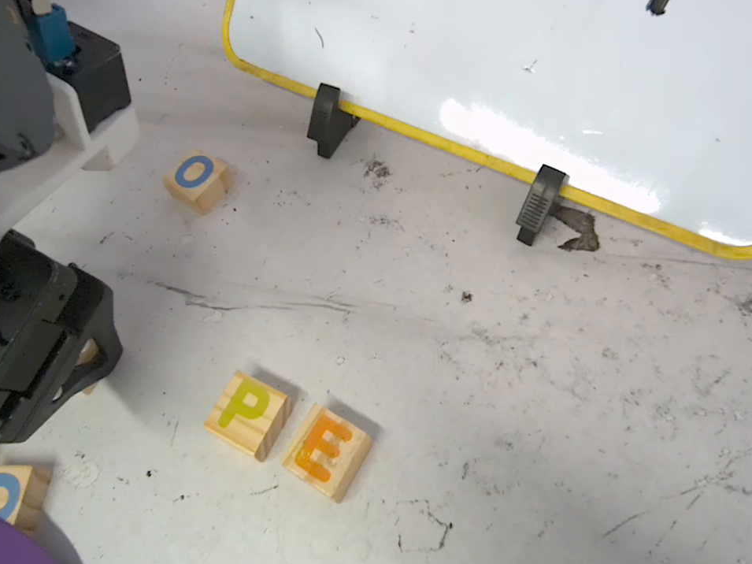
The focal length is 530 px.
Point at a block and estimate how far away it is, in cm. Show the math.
Location: (248, 417)
Endpoints: (219, 397), (280, 432)
Span in the image = √((280 - 219)² + (432 - 397)²) = 70 px
Real span ≈ 3.4 cm
Distance = focal length · real span / span in the image = 530 · 3.4 / 70 = 25.7 cm
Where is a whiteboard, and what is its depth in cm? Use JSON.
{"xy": [484, 35], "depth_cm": 28.1}
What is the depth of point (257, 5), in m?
0.34
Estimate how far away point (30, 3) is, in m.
0.19
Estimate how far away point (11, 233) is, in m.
0.20
